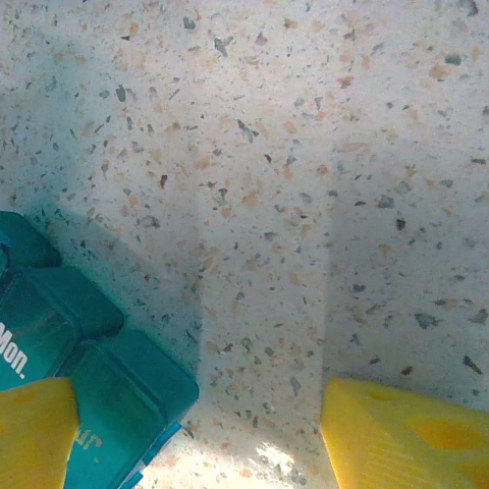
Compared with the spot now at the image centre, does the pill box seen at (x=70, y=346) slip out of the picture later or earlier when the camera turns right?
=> earlier
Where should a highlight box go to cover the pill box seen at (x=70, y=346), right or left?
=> left
